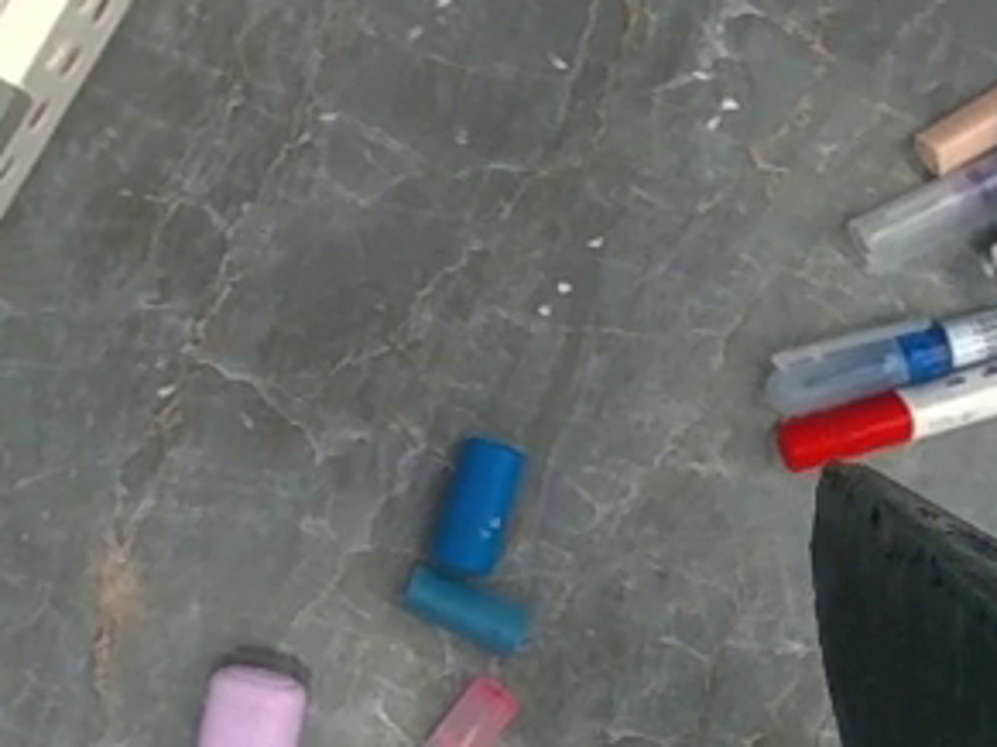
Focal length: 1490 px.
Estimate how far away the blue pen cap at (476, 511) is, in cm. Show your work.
Actual size ~ 3.3 cm
Edge pixels: (459, 573), (497, 441)
Apparent size = sqrt((497 - 459)**2 + (573 - 441)**2) = 137 px
Depth = focal length * actual size / apparent size = 1490 * 3.3 / 137 = 35.9 cm
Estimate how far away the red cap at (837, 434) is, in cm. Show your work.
Actual size ~ 3.2 cm
Edge pixels: (778, 451), (910, 414)
Apparent size = sqrt((910 - 778)**2 + (451 - 414)**2) = 137 px
Depth = focal length * actual size / apparent size = 1490 * 3.2 / 137 = 34.8 cm
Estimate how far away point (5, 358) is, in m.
0.38
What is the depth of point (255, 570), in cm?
36.9
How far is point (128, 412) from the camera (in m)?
0.37
